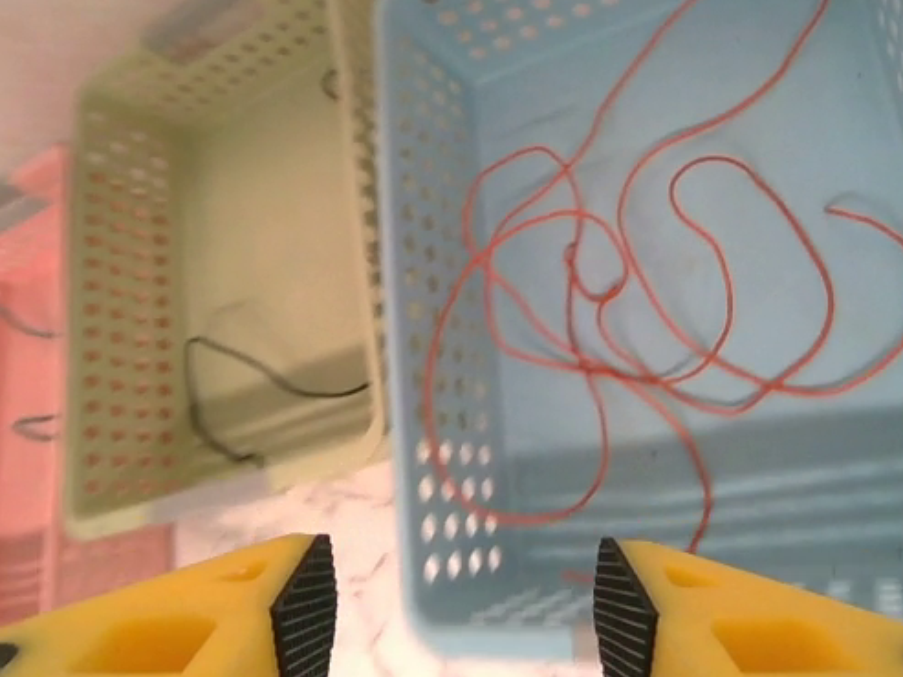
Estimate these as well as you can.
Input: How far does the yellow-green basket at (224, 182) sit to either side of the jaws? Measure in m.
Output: Left by 0.165 m.
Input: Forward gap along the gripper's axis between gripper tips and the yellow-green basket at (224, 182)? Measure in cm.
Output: 40.6 cm.
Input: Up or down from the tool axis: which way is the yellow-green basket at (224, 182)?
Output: Down.
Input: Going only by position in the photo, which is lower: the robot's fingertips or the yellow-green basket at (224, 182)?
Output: The robot's fingertips.
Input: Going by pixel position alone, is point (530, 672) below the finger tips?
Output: Yes.
